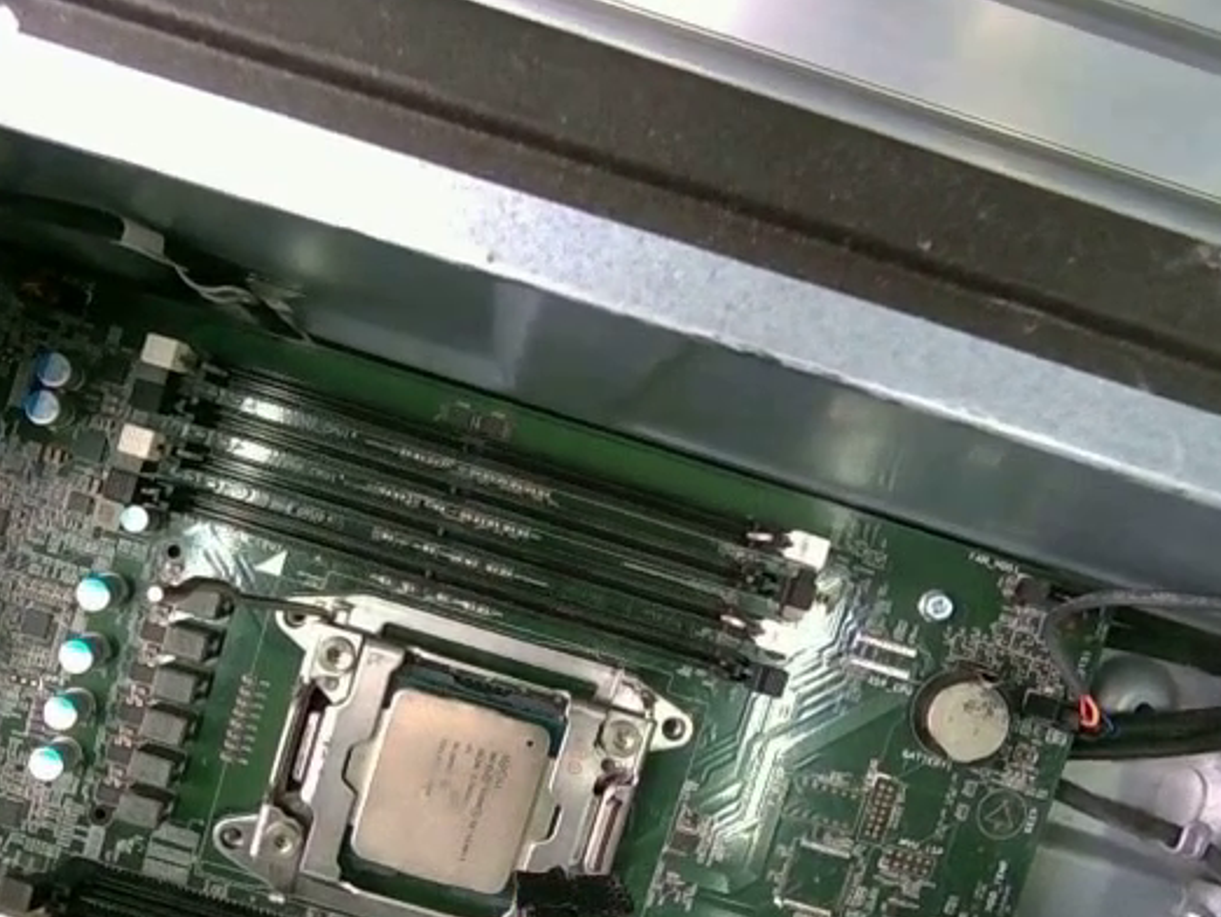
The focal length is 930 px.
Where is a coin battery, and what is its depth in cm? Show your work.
Position in the image: (964, 712)
Endpoints: (918, 695), (1006, 738)
Size in the image = sqrt((1006 - 918)**2 + (738 - 695)**2) = 98 px
True size ~ 2.3 cm
Depth = focal length * true size / size in the image = 930 * 2.3 / 98 = 21.8 cm
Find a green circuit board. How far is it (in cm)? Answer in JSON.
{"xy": [794, 782], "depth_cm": 22.7}
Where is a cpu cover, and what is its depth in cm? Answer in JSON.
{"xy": [326, 742], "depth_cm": 21.6}
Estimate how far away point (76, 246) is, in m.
0.19
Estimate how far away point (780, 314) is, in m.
0.07
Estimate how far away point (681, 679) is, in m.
0.23
